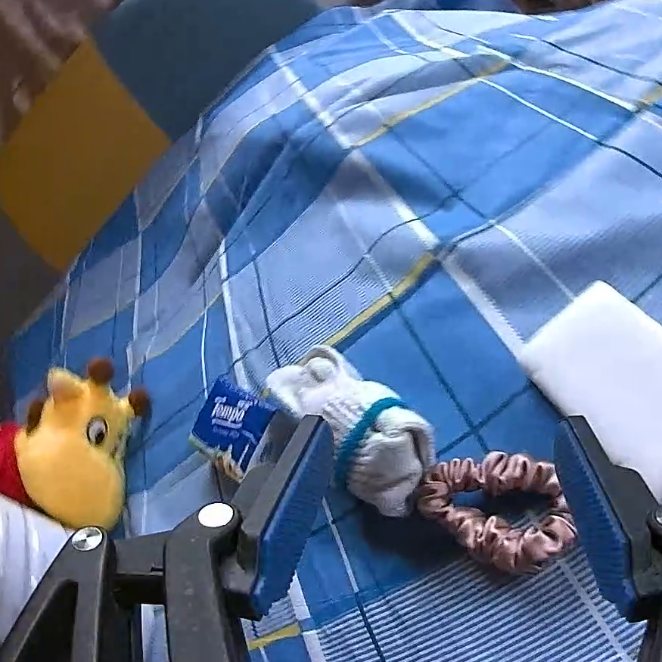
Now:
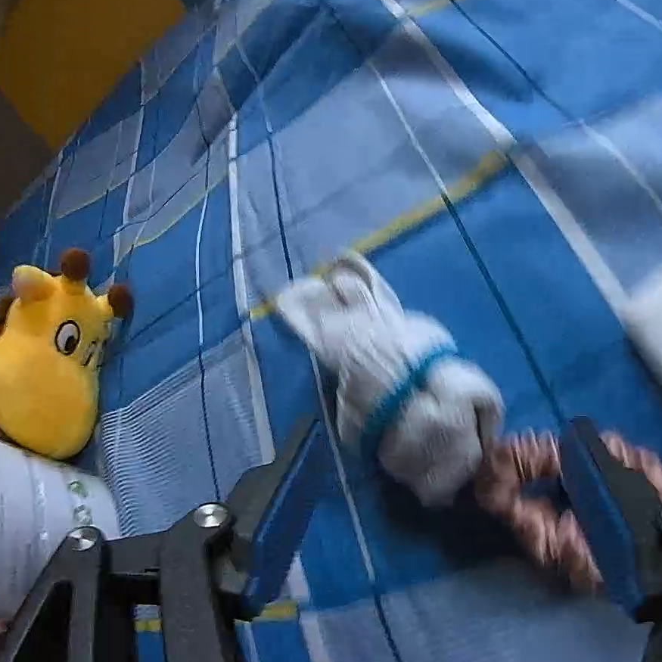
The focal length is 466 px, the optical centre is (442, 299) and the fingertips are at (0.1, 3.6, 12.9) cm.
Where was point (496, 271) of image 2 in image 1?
[430, 345]
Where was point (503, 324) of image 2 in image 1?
[438, 383]
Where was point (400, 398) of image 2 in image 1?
[360, 435]
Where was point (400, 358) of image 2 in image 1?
[359, 409]
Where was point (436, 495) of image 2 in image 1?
[390, 503]
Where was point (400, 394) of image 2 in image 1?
[359, 433]
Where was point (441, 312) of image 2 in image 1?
[391, 382]
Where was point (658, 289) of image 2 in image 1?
[543, 337]
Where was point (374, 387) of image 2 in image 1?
[342, 431]
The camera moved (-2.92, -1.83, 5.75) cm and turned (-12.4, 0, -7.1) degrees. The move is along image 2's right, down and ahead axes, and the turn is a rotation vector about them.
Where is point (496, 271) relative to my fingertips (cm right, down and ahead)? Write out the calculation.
Match in image 1: (430, 345)
Lens distortion: small
Corrected for the turn = (430, 345) rotated by (12.4, 0, 7.1) degrees = (431, 242)
Disparity in x = 431 - 496 = -65 px
Pixels from centre = 431 - 442 = -11 px
Depth = (focal length * move right - pixels from centre * move ahead) / disparity = (466 * (-2.92) - (-11) * 5.75) / (-65) = (-1360.72 - (-63.25)) / (-65) = -1297.47 / (-65) = 20.0 cm
Right of the camera = (x - centre x) * depth / focal length = (496 - 442) * 20.0 / 466 = 2.3 cm
Down from the camera = (y - centre y) * depth / focal length = (271 - 299) * 20.0 / 466 = -1.2 cm
Offset = (right, down, depth) - fingertips = (2.3, -1.2, 20.0) - (0.1, 3.6, 12.9) = (2.2, -4.8, 7.1) cm
If I closed now, would that point be between the fingertips? no
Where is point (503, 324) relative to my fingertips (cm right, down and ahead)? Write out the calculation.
Match in image 1: (438, 383)
Lens distortion: small
Corrected for the turn = (438, 383) rotated by (12.4, 0, 7.1) degrees = (434, 280)
Disparity in x = 434 - 503 = -69 px
Pixels from centre = 434 - 442 = -8 px
Depth = (focal length * move right - pixels from centre * move ahead) / disparity = (466 * (-2.92) - (-8) * 5.75) / (-69) = (-1360.72 - (-46)) / (-69) = -1314.72 / (-69) = 19.1 cm
Right of the camera = (x - centre x) * depth / focal length = (503 - 442) * 19.1 / 466 = 2.5 cm
Down from the camera = (y - centre y) * depth / focal length = (324 - 299) * 19.1 / 466 = 1.0 cm
Offset = (right, down, depth) - fingertips = (2.5, 1.0, 19.1) - (0.1, 3.6, 12.9) = (2.4, -2.6, 6.2) cm
If I closed now, would that point be between the fingertips? no
